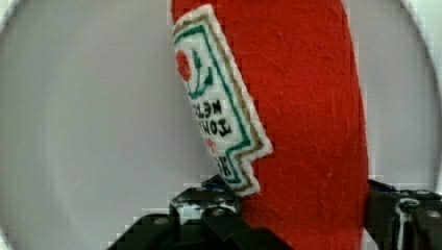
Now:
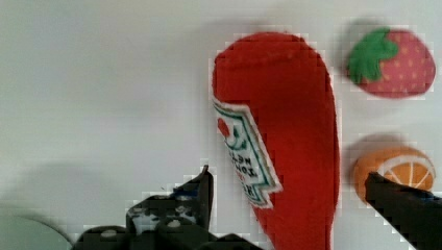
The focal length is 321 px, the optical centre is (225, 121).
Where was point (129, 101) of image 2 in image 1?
out of view
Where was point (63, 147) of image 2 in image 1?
out of view
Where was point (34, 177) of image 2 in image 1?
out of view
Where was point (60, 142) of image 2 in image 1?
out of view
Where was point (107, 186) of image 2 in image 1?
out of view
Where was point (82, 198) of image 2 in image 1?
out of view
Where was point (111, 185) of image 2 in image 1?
out of view
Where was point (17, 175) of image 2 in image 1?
out of view
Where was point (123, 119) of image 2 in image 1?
out of view
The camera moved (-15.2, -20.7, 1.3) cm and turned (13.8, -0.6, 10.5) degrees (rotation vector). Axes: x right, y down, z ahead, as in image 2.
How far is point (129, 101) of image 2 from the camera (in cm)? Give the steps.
Same point in image 1: out of view, so can't triangulate
Estimated depth ≈ 23.1 cm
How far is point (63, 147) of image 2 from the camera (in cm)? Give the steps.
Same point in image 1: out of view, so can't triangulate
Estimated depth ≈ 22.4 cm
